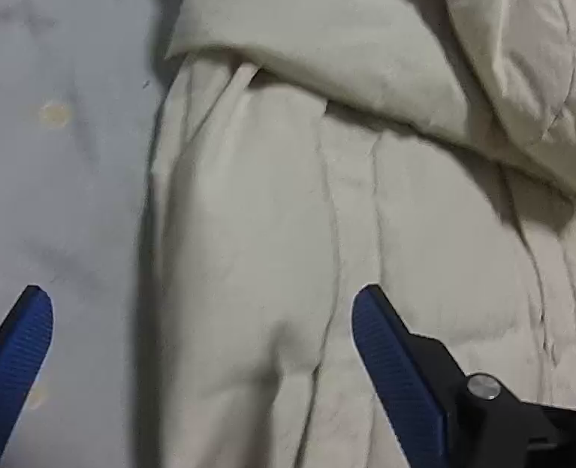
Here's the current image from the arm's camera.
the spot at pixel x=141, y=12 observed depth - 20.6cm
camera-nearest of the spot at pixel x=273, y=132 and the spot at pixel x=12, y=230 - The spot at pixel x=12, y=230
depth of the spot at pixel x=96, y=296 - 15.6cm
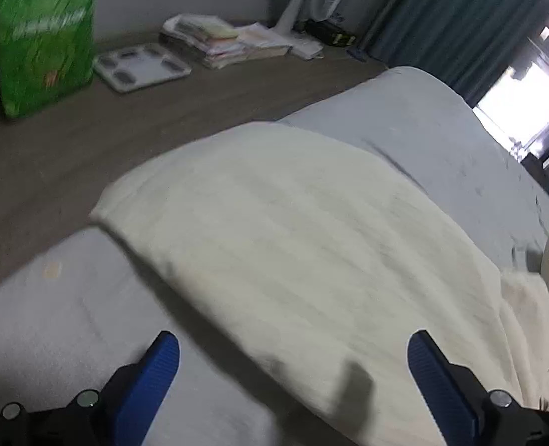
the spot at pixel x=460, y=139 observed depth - 52.4cm
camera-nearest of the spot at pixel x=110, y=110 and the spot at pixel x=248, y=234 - The spot at pixel x=248, y=234
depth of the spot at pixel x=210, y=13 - 114.3cm
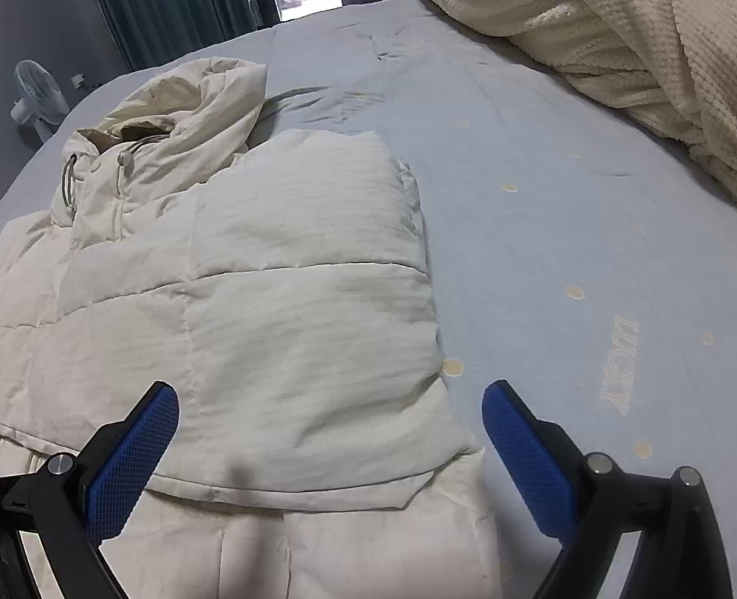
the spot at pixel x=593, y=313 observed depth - 22.1cm
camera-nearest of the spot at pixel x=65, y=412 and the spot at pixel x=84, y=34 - The spot at pixel x=65, y=412
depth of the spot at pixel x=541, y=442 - 8.0cm
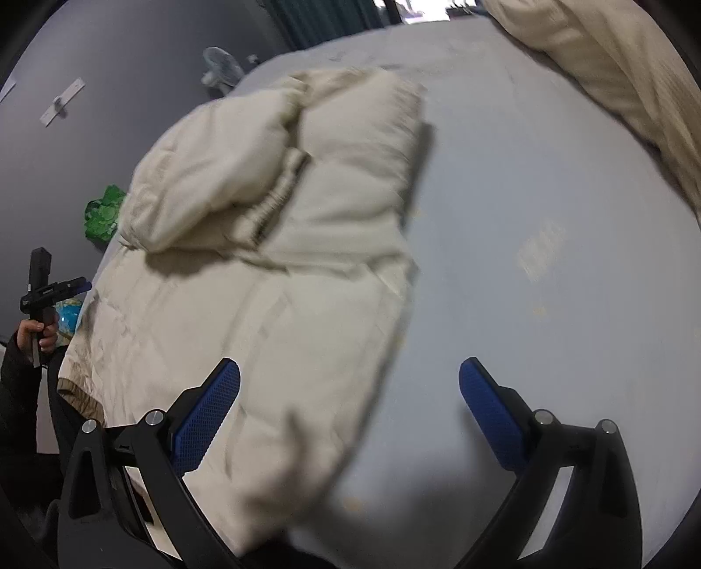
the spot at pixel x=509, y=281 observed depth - 17.5cm
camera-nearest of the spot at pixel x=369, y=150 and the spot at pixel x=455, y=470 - The spot at pixel x=455, y=470
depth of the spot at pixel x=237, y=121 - 22.1cm
